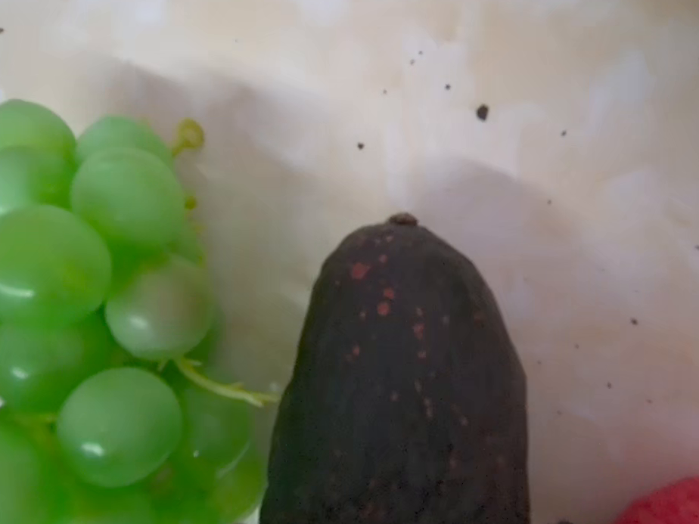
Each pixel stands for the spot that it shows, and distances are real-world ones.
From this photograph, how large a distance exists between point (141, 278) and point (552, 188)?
0.293ft

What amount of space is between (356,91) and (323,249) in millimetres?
38

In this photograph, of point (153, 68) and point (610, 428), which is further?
point (153, 68)

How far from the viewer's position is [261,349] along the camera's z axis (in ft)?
0.436

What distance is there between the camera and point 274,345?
132mm

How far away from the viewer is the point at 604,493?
0.116 meters

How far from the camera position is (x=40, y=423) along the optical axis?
0.289 ft

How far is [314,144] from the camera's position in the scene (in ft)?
0.422

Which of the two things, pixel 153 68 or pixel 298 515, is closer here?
pixel 298 515

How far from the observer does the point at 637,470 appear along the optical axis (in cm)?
11.4

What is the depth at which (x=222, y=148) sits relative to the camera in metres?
0.134

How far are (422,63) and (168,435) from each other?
93 mm

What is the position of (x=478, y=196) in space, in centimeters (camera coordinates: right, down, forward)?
(3.2, -1.5, 12.0)

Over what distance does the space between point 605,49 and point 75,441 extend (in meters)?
0.128

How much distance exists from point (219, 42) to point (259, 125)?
0.074ft

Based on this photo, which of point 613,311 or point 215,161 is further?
point 215,161

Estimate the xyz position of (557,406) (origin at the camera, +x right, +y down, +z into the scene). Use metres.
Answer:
(0.050, 0.032, 0.117)

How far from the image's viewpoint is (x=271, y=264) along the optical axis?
132 millimetres

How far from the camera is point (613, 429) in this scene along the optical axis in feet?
0.377

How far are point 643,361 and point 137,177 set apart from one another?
0.112 meters

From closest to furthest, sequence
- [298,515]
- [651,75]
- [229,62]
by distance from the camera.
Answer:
[298,515], [651,75], [229,62]

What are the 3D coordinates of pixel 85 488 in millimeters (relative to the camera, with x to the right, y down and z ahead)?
(-41, 33, 84)

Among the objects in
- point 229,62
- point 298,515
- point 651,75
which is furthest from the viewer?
point 229,62
